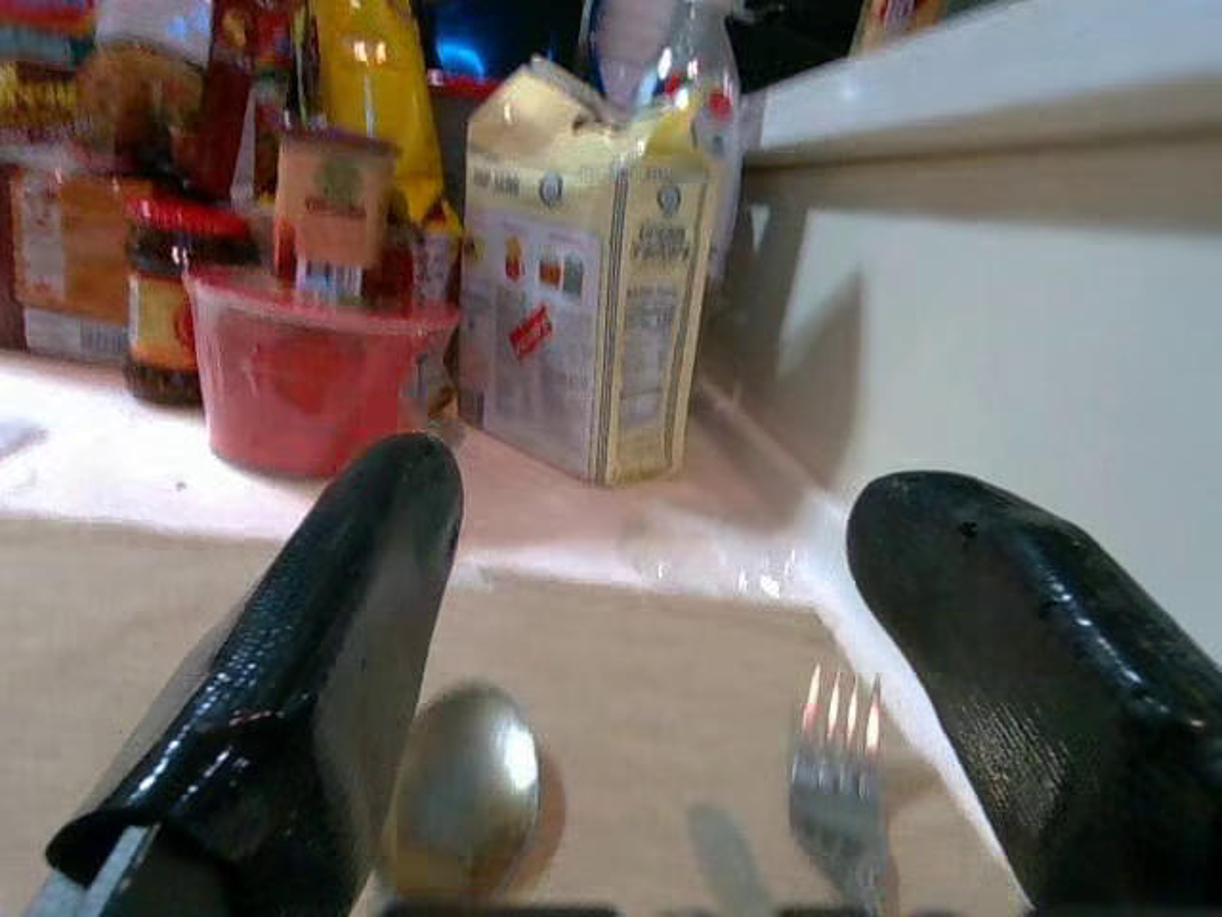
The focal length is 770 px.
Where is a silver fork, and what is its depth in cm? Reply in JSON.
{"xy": [837, 822], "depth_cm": 21.4}
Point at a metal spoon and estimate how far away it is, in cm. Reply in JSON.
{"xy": [464, 810], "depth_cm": 19.0}
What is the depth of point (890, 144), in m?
0.36
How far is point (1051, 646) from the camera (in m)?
0.07
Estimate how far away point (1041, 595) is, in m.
0.07
